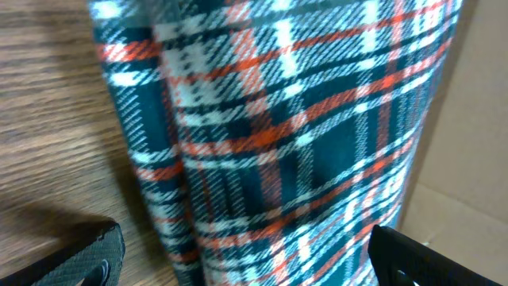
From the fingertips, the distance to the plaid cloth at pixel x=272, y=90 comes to 56 millimeters.
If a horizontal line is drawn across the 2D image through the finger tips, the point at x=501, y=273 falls below it.
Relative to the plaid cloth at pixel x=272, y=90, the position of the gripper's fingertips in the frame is lower.
